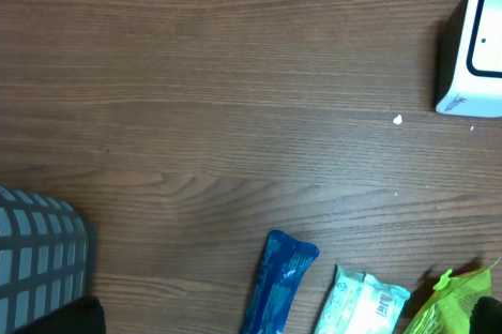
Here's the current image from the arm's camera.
Prompt: In the approach direction, what's the distance between the fingertips and the long blue packet near (291,255)?
[A] 11.3 centimeters [B] 50.2 centimeters [C] 23.8 centimeters [D] 5.4 centimeters
Response: [C]

Prompt: How far forward, along the gripper's axis, is the teal packet near (364,304) from the tips of the jaws?
[A] 36.0 centimeters [B] 12.5 centimeters [C] 61.0 centimeters [D] 21.2 centimeters
Response: [D]

